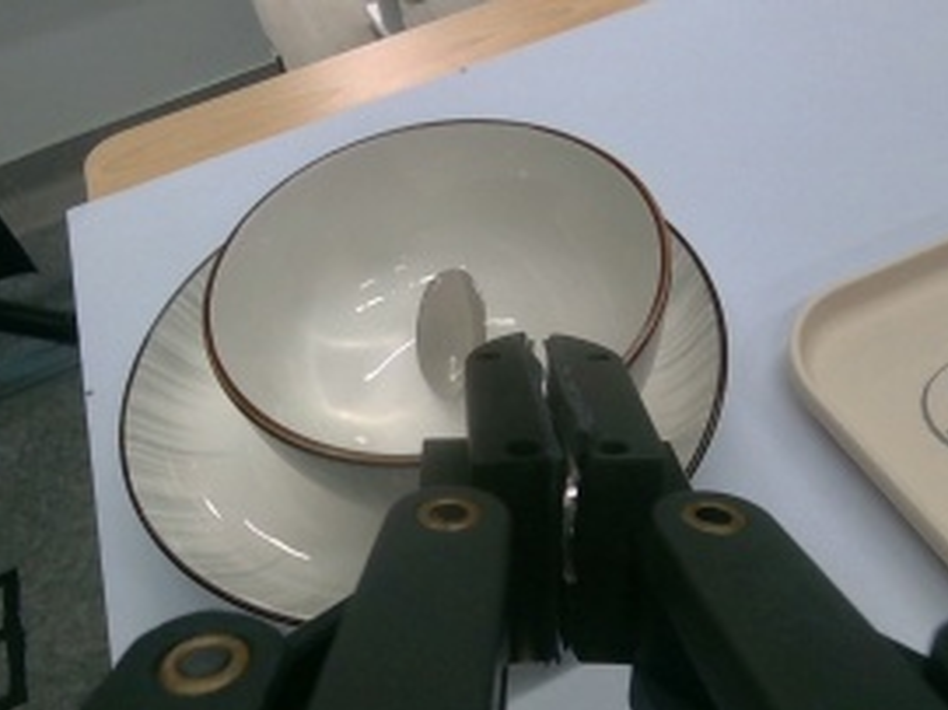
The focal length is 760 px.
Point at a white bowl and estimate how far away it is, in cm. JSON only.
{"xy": [494, 201], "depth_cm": 22.2}
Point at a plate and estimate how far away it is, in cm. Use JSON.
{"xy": [260, 515], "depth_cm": 21.9}
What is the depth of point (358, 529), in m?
0.22
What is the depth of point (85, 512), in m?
1.11
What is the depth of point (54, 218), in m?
1.50
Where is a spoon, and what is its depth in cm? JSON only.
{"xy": [453, 309], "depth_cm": 21.7}
